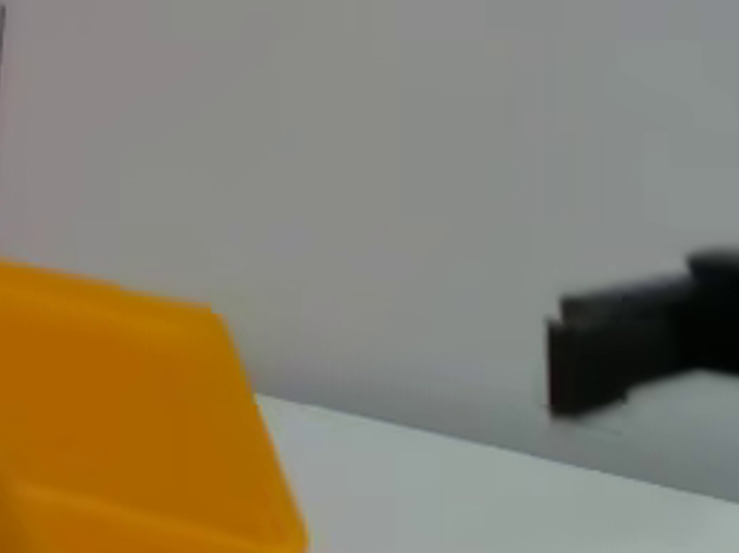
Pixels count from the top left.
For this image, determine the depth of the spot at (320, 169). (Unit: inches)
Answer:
33.2
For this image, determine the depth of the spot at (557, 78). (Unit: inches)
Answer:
31.9
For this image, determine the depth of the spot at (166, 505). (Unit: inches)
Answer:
19.2
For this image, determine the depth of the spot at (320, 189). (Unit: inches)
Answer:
33.3
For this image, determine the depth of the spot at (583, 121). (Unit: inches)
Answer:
31.9
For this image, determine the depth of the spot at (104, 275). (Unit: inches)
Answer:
34.7
